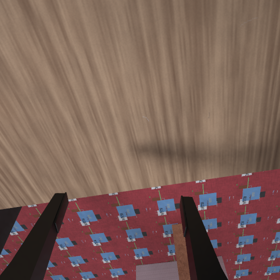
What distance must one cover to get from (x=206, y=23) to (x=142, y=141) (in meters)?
0.09

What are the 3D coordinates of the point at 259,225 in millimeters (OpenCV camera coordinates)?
(663, 475, 1349)

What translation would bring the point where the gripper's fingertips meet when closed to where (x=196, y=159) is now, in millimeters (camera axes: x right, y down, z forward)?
(56, -18, 58)

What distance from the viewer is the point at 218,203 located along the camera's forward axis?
1227 millimetres

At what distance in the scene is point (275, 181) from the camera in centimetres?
113.7

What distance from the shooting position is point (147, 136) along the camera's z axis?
0.19m

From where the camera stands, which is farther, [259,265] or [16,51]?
[259,265]

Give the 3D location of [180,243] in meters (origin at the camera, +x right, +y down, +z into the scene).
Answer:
(0.206, 0.522, 1.232)

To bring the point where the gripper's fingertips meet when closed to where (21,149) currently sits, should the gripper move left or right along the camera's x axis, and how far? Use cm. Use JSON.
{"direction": "left", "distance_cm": 8.4}

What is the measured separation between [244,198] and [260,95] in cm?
117.6

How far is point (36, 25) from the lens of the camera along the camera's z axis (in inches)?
5.43

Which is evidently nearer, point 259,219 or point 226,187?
point 226,187

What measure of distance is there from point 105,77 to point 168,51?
0.140ft

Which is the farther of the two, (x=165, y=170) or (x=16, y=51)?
(x=165, y=170)

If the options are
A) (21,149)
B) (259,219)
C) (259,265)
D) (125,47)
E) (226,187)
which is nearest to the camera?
(125,47)

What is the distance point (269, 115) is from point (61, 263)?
1717 millimetres

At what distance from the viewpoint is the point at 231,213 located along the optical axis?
50.28 inches

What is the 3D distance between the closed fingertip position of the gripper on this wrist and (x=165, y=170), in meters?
0.07

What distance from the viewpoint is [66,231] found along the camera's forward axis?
4.433ft

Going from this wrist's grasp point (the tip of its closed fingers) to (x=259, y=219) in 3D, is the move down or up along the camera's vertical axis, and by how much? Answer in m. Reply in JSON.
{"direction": "down", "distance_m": 0.396}

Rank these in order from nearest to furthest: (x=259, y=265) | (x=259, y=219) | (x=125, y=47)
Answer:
(x=125, y=47), (x=259, y=219), (x=259, y=265)

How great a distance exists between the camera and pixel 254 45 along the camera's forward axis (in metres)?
0.15

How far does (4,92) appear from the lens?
162mm

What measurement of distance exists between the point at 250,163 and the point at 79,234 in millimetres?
1345

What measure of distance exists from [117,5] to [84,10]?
18 mm

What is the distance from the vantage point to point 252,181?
113.5 centimetres

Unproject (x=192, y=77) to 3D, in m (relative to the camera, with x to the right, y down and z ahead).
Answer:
(0.034, -0.040, 0.158)
